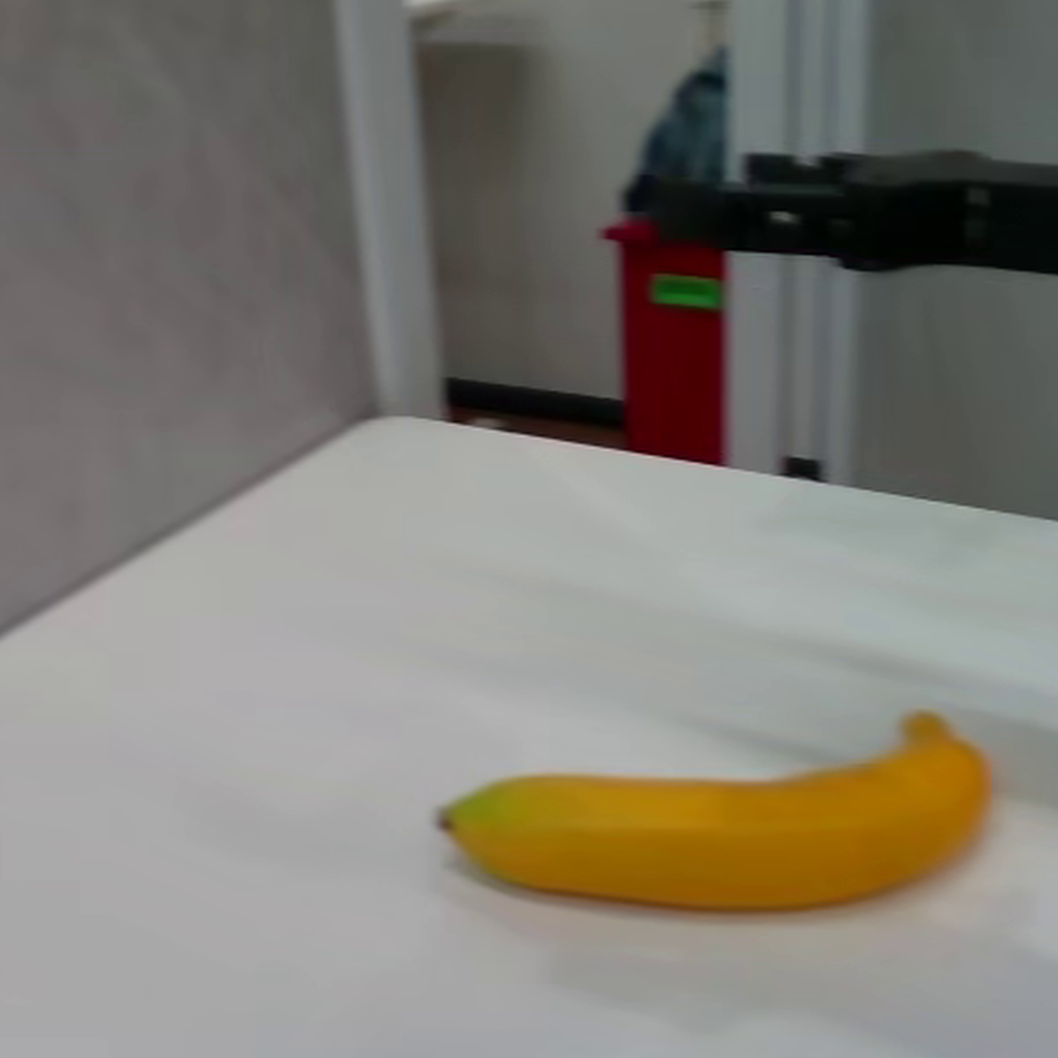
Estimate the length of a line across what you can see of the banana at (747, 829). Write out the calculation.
Physical size ≈ 17.5 cm
Edge pixels: (487, 871), (989, 791)
Size in the image = √((989 - 487)² + (871 - 791)²) = 508 px
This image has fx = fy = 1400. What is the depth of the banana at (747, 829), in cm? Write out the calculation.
Distance = focal length · physical size / size in the image = 1400 · 17.5 / 508 = 48.2 cm
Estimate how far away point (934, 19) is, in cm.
153.2
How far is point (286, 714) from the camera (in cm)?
58.6
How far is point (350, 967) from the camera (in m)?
0.449
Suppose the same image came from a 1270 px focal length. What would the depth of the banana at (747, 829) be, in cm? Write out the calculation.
Distance = focal length · physical size / size in the image = 1270 · 17.5 / 508 = 43.8 cm
